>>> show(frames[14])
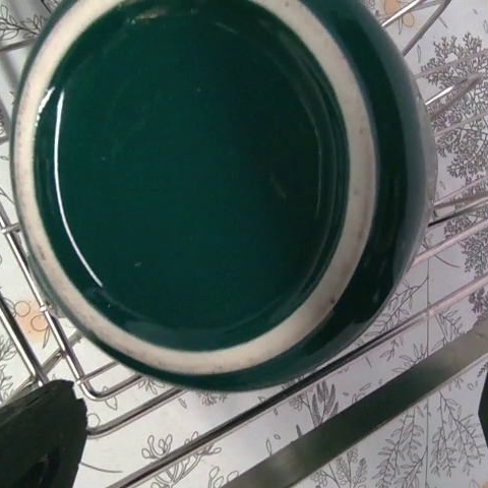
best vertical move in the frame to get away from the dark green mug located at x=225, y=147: down
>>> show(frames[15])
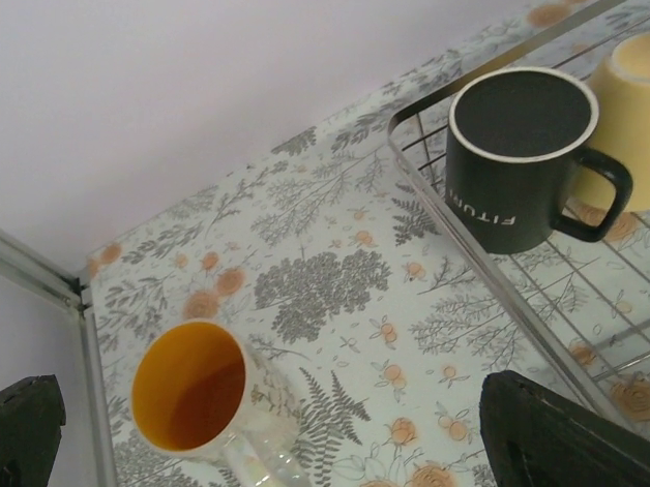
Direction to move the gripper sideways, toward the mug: right.
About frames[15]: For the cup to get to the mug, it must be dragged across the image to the left.
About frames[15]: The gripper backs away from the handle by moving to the left.
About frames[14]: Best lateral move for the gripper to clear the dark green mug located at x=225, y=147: right.
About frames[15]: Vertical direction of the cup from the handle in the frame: up
